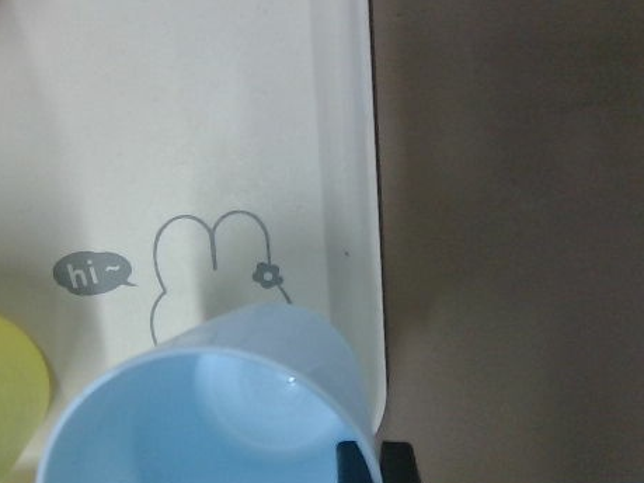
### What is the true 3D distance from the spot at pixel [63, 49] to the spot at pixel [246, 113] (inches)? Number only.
2.6

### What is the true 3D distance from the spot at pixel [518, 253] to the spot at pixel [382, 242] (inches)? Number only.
1.9

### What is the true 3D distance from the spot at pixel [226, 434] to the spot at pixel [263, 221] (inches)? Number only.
2.9

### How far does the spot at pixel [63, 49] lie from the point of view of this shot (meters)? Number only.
0.223

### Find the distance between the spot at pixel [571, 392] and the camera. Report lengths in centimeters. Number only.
24.1

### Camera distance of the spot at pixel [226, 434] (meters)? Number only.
0.212

